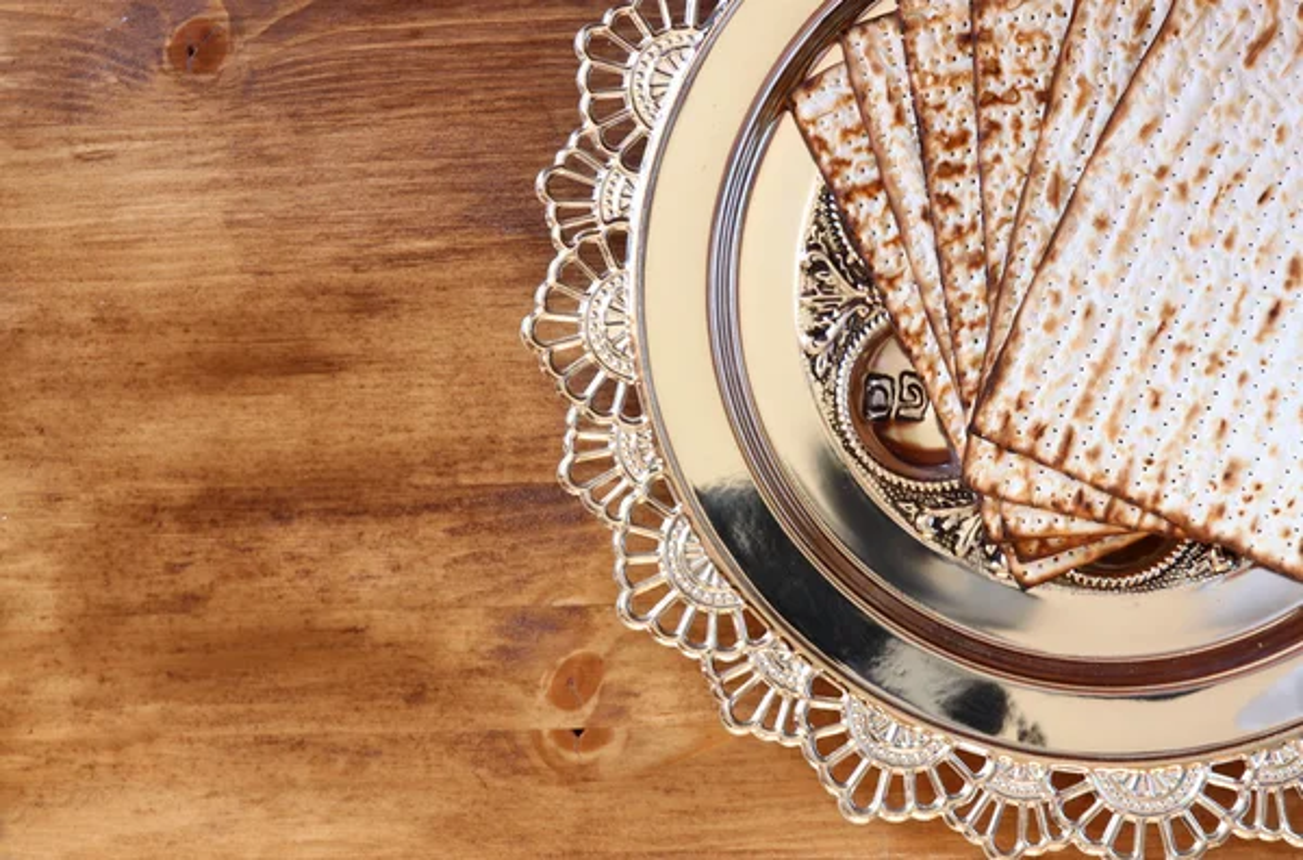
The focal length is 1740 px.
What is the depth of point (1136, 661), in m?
0.58
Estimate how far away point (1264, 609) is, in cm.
58.2
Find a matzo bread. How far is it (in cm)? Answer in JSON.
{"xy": [913, 220], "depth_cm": 56.3}
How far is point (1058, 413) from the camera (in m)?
0.54
